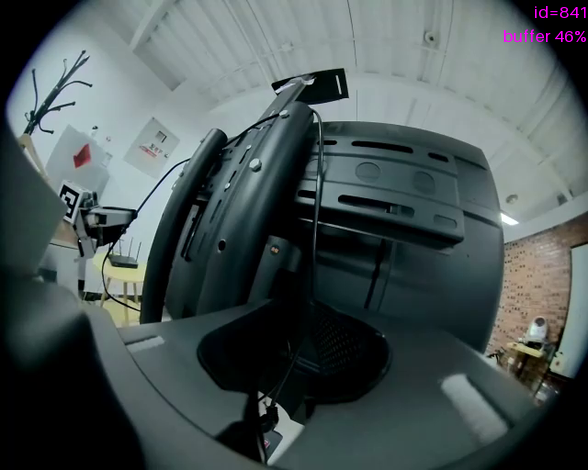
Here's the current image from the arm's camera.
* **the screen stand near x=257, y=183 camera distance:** 0.13 m
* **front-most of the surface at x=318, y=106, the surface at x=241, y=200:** The surface at x=241, y=200
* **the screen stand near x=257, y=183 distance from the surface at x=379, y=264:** 0.20 m
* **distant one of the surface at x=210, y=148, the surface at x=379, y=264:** The surface at x=210, y=148
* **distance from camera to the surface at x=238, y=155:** 0.24 m
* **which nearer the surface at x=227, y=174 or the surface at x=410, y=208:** The surface at x=410, y=208
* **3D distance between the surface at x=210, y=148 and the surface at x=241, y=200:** 0.23 m
